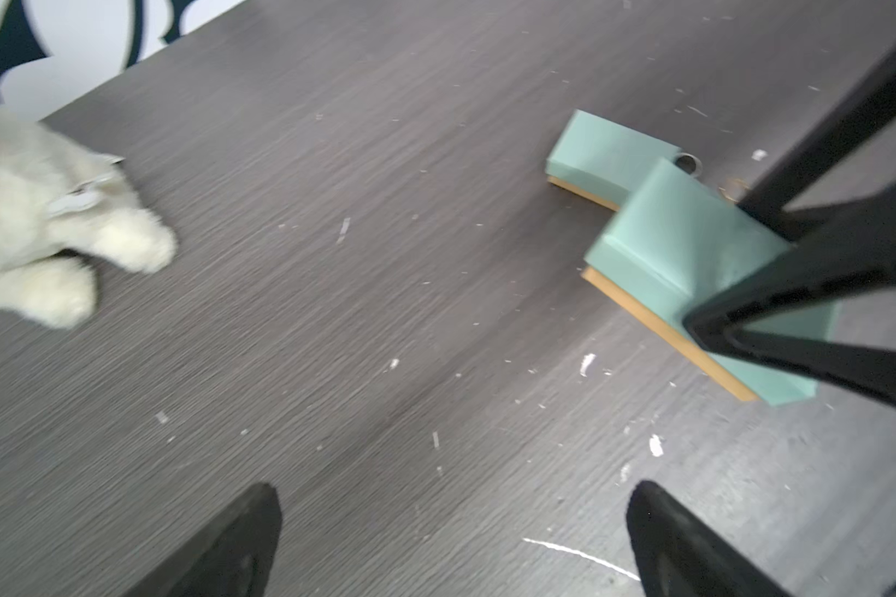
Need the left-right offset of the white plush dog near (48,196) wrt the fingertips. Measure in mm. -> left: 276 mm
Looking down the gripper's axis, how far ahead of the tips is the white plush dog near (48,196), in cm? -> about 19.4 cm
